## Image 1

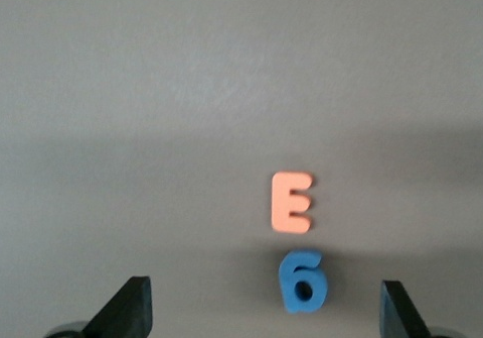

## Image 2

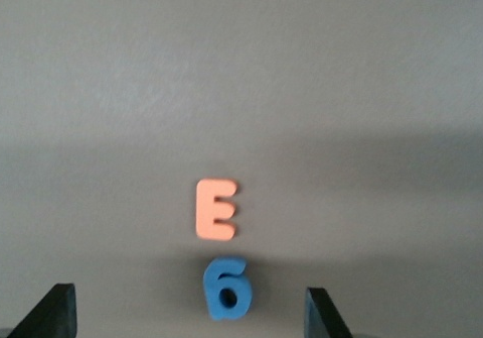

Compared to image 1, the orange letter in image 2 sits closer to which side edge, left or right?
Left
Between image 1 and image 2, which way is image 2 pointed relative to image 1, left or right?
Right
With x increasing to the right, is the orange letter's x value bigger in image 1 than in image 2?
Yes
